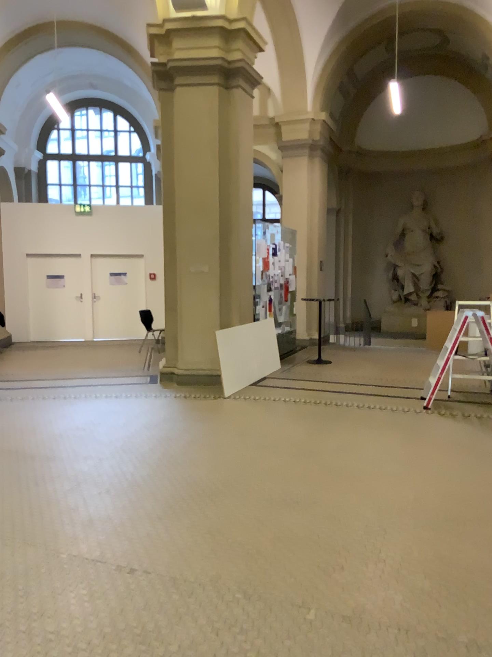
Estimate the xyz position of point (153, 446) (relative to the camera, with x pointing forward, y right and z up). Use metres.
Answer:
(4.66, -0.80, -1.03)

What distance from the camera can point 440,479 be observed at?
3943 mm

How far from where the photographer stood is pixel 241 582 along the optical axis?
265 centimetres

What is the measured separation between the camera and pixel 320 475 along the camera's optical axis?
13.3 feet

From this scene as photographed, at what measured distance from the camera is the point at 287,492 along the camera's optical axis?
12.2ft

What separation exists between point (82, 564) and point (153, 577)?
0.41 metres

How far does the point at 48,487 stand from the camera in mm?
3801

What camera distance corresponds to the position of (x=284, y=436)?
496 centimetres

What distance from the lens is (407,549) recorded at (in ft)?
9.71

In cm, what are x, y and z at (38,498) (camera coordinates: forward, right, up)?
(364, -140, -115)

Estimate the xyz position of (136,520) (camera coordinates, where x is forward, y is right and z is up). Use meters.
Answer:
(3.30, -0.68, -1.18)

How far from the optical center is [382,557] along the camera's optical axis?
2.88 m

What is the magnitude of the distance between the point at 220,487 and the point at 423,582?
1.57 meters

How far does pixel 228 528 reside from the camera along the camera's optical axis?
319 centimetres

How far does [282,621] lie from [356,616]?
332 millimetres
